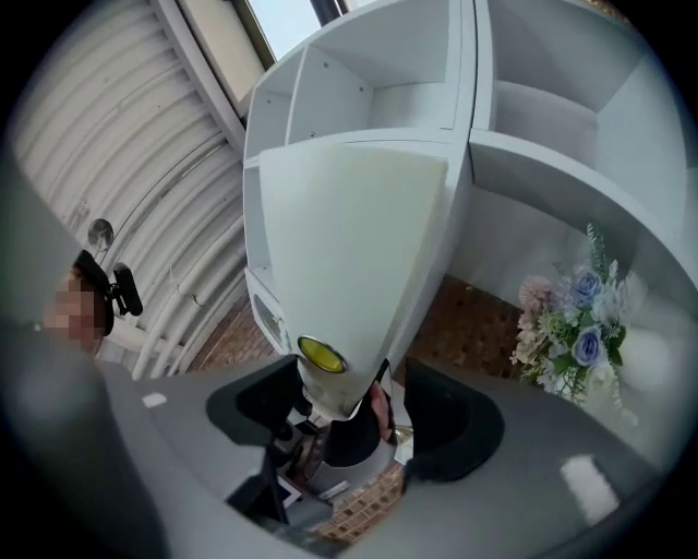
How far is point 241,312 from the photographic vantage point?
112.3 cm

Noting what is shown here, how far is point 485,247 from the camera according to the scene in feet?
1.87

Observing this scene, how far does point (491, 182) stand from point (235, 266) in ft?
4.55

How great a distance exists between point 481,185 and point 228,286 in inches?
59.04

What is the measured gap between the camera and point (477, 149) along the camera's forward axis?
11.0 cm

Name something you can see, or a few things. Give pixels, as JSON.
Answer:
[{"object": "small yellow disc", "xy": [322, 353]}]

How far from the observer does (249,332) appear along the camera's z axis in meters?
1.01

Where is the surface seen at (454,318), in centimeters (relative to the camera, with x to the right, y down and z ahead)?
(49.4, 19.9, 70.5)

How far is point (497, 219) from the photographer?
1.513 feet

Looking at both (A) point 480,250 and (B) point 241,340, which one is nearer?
(A) point 480,250

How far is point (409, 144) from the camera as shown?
142 mm

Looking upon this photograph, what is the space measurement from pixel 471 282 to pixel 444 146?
838 mm

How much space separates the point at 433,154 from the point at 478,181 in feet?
0.55

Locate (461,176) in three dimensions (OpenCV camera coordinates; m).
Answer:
(0.113, -0.103, 0.134)

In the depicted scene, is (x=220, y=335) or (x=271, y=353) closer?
(x=271, y=353)

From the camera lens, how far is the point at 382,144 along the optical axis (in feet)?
0.53

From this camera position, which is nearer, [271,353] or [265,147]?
[265,147]

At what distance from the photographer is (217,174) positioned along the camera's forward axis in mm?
961
